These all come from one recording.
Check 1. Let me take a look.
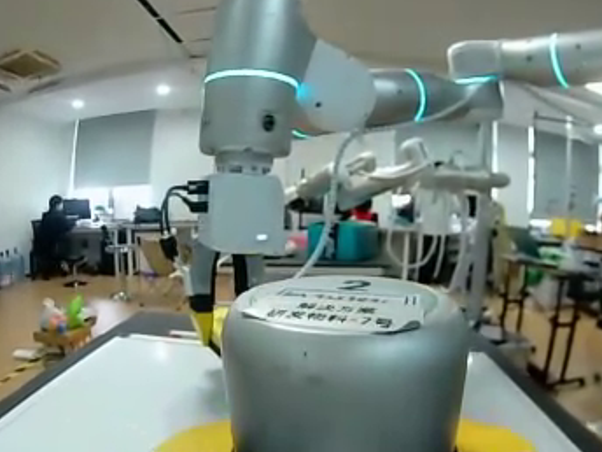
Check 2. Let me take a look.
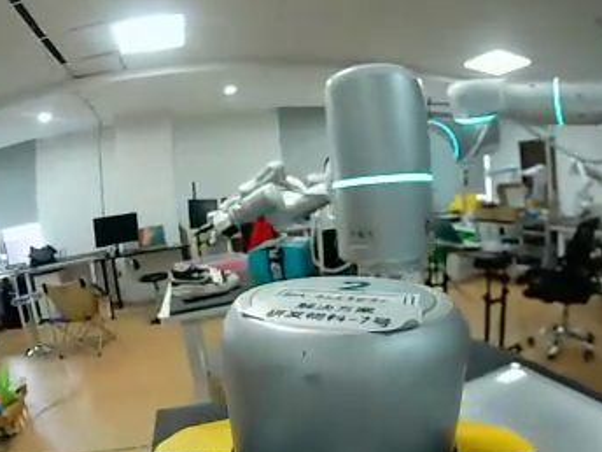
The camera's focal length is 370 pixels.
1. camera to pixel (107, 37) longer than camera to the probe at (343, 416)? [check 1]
yep
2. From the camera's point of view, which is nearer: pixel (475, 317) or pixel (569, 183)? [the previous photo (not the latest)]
pixel (475, 317)
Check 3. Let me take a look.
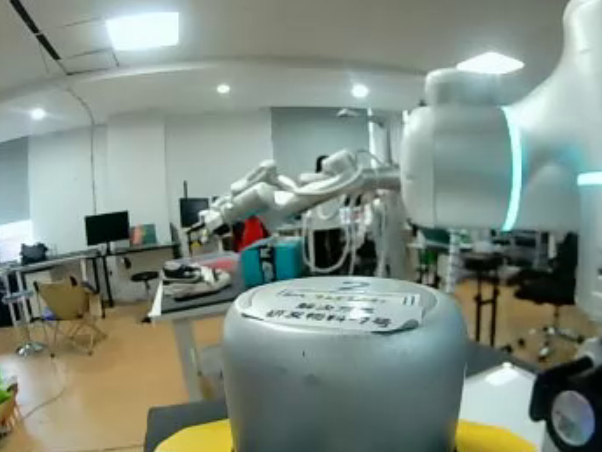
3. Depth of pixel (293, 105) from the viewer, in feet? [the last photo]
17.0
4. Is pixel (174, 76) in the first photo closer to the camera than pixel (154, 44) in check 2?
nope
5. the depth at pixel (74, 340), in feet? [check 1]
7.1
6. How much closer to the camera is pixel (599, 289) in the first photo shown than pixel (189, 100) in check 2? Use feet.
5.2
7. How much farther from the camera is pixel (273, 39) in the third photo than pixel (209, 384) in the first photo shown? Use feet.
9.3
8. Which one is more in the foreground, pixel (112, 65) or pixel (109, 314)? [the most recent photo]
pixel (112, 65)
